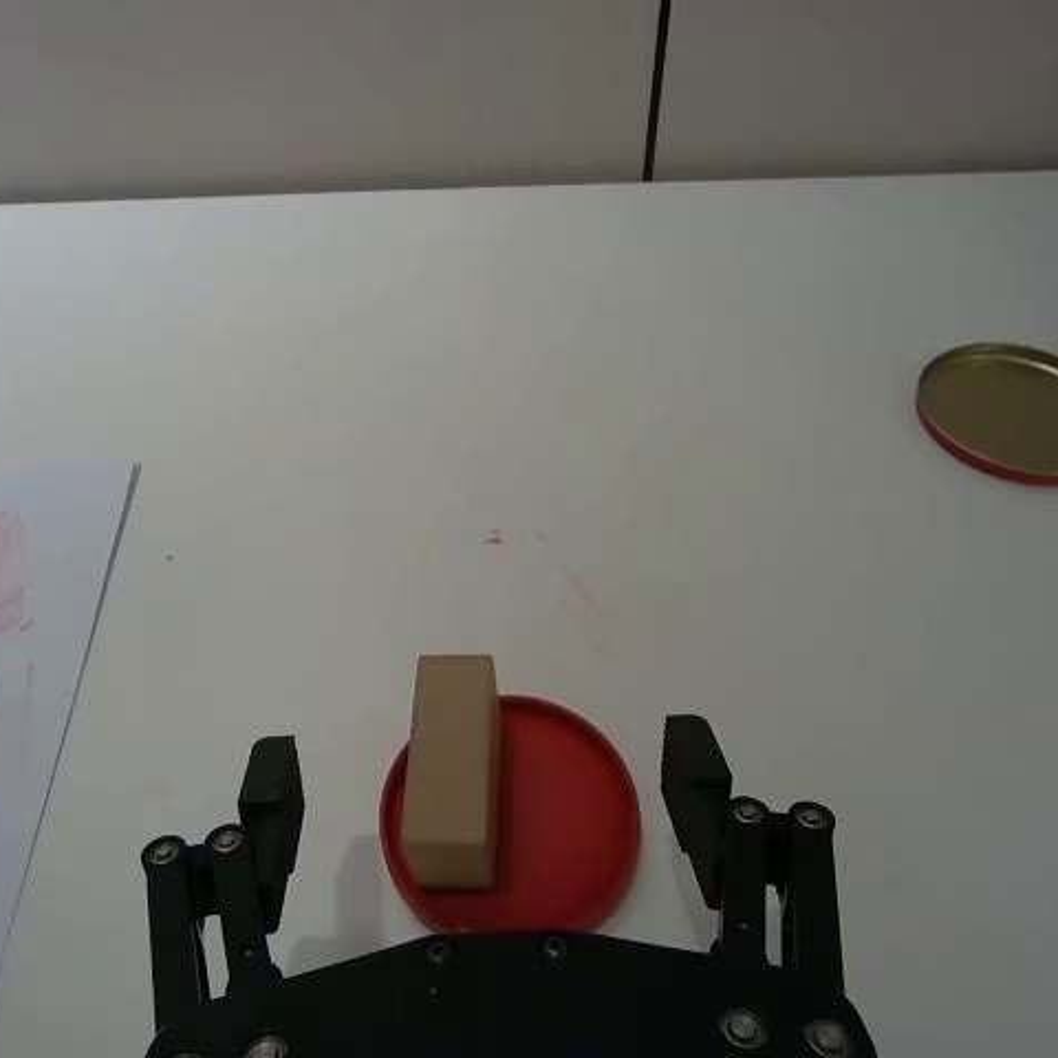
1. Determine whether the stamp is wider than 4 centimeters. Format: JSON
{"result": false}
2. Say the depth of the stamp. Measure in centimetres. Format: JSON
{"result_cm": 18.7}
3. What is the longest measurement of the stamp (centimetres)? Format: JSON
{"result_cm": 5.3}
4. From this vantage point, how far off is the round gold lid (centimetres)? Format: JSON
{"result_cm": 28.3}
